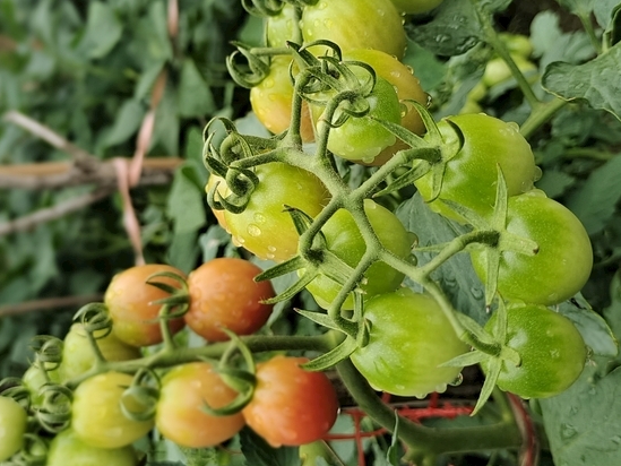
Tell me how wide the red ripe tomato at [292, 404] is. Give it in millimeters. A rough figure will do. Reply in plain English.

Probably around 24mm.

Would you say the green cherry tomato at [540, 252] is wider than 13mm? Yes or no?

Yes

Between the cluster of green tomatoes at [400, 145] and the red ripe tomato at [292, 404], what's the distance (millimeters)? A rough figure will do. Reply in plain English.

Looks like 81mm.

